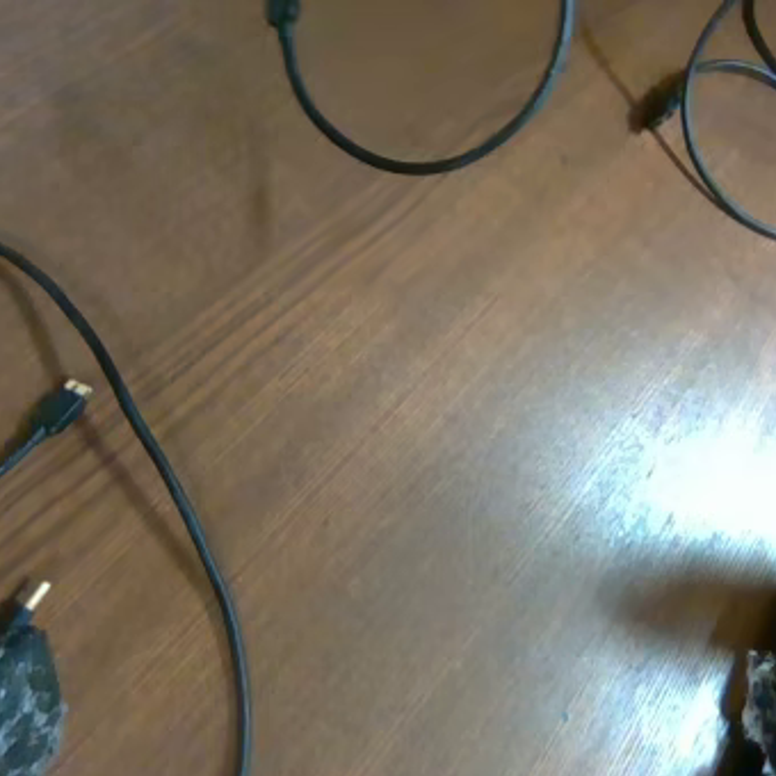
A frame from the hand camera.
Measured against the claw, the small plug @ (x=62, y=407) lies left.
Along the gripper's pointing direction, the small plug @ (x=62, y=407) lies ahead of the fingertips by 9.2 inches.
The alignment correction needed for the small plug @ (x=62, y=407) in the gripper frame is 6.5 inches left and 2.9 inches down.
